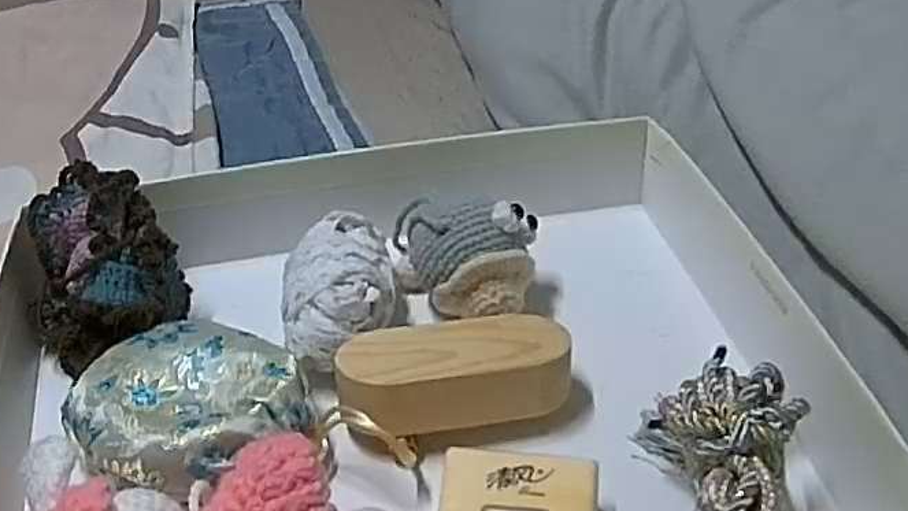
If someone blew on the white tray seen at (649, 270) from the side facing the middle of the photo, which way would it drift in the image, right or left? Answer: right
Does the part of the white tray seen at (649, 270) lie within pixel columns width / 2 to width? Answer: yes
